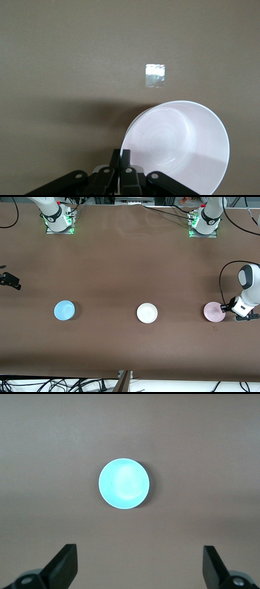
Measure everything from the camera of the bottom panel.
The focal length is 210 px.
Relative to the gripper, the blue bowl at (123, 483) is on the left.
The forward distance from the fingertips along the gripper's pointing direction to the blue bowl at (123, 483) is thirty-eight centimetres.
